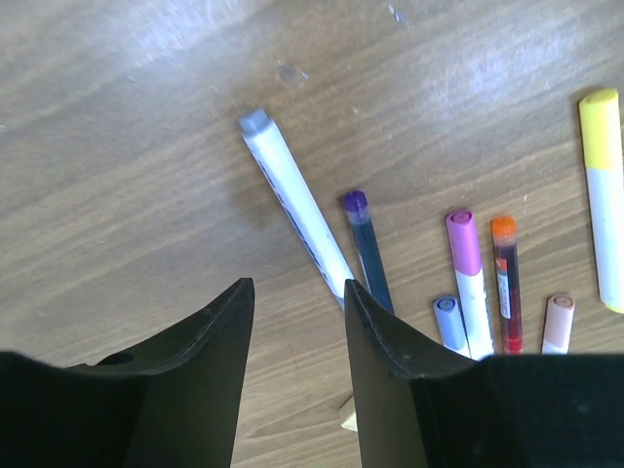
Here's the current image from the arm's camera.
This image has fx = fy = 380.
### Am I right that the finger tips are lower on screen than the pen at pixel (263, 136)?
yes

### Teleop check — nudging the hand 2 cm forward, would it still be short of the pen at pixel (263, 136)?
yes

